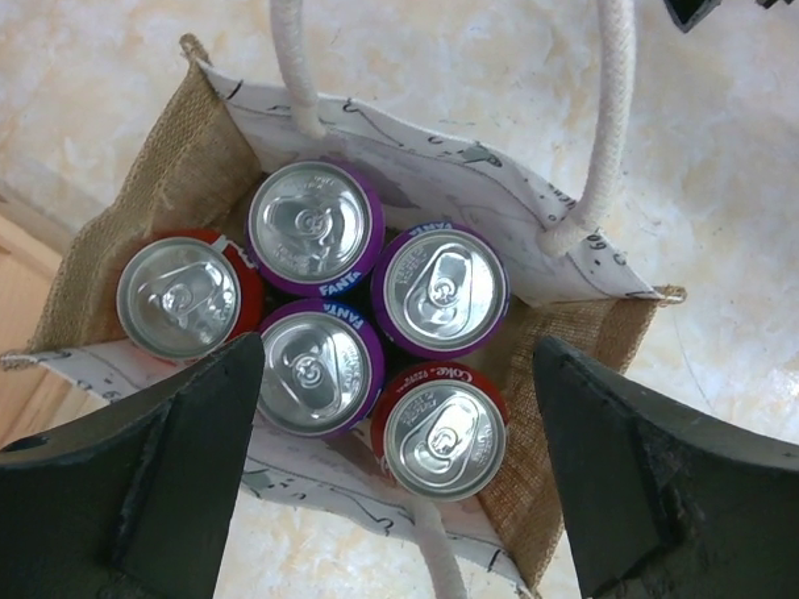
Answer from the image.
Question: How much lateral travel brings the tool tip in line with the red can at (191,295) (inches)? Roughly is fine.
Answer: 4 in to the left

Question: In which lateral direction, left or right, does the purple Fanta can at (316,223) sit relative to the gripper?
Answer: Left

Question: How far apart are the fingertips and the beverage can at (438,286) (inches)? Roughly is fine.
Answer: Approximately 3 in

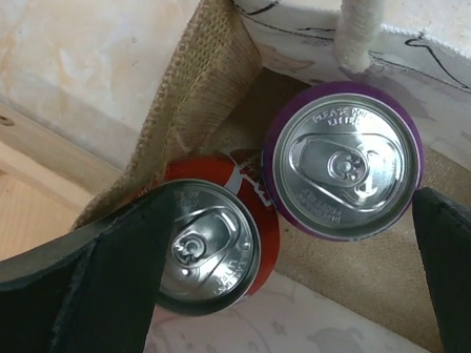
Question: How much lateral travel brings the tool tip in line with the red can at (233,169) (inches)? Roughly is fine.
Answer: 1 in to the left

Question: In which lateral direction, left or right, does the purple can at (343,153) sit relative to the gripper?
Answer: Right

